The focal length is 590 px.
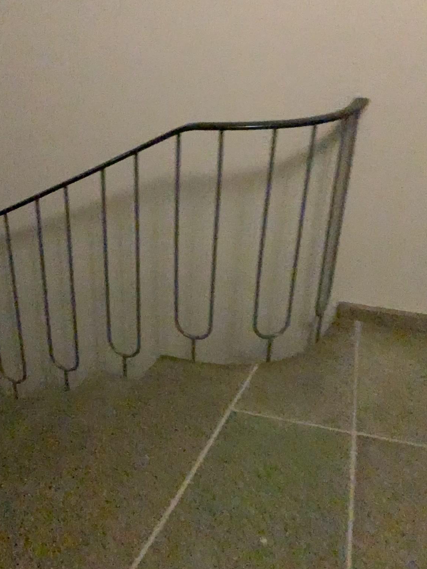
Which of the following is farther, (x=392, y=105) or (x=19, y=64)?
(x=19, y=64)

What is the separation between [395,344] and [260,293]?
576 mm

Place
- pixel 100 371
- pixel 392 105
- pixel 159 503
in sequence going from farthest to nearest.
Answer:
1. pixel 100 371
2. pixel 392 105
3. pixel 159 503

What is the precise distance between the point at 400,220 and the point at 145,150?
40.5 inches

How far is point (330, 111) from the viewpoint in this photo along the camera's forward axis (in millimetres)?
2159

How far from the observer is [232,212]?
2424 mm

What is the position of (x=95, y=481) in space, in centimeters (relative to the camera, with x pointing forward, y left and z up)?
(175, 35, -57)

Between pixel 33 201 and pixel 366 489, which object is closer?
pixel 366 489

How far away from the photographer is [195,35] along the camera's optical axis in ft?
7.06

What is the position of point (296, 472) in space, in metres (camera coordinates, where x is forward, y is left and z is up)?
(1.81, -0.25, -0.56)

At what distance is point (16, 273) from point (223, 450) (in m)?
1.52

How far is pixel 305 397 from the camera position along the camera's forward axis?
2109 mm

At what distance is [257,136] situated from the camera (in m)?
2.30

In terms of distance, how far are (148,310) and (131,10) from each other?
120cm

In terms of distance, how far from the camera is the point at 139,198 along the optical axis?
234cm

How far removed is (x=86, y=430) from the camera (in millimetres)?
2033

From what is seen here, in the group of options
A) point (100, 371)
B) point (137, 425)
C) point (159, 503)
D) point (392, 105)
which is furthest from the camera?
point (100, 371)

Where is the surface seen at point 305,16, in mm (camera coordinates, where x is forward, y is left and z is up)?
(2031, -317, 927)

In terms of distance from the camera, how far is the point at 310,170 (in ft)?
7.51

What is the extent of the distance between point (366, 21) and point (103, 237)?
1.25 metres

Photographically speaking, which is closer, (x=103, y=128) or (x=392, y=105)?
(x=392, y=105)

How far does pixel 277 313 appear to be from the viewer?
2.46 metres

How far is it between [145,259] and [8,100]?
35.2 inches
